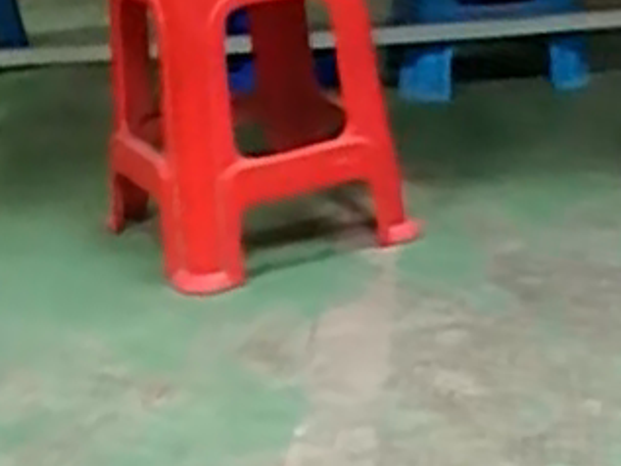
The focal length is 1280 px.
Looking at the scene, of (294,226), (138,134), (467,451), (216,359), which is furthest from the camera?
(294,226)

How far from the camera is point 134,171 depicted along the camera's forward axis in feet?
6.277

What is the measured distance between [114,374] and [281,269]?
1.174 ft

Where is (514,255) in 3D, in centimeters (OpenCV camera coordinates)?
(31.6, 3.5, 197.8)

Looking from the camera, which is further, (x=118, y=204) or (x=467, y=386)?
(x=118, y=204)

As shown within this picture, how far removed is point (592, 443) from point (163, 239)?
2.331ft

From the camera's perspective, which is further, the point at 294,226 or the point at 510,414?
the point at 294,226

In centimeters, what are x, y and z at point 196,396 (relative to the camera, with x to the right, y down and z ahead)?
(-14.2, 20.5, 160.7)

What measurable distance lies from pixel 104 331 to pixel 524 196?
0.705m

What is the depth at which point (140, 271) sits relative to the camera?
1910 mm

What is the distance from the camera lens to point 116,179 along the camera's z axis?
1985 mm

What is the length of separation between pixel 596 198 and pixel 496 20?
23.41 inches

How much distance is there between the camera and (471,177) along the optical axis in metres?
2.190

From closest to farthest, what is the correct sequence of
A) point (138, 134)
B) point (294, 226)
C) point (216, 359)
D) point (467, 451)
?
point (467, 451) → point (216, 359) → point (138, 134) → point (294, 226)

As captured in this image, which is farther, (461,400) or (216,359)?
(216,359)

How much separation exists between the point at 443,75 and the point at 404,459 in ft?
3.524

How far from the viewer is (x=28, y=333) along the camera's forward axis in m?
1.729

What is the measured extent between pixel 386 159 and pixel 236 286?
28.0cm

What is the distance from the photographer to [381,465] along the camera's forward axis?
53.77 inches

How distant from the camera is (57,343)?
169.9 cm

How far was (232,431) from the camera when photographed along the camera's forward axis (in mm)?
1488

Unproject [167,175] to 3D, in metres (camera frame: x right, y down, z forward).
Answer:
(-0.195, -0.079, 1.774)

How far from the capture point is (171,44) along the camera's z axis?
167.0cm
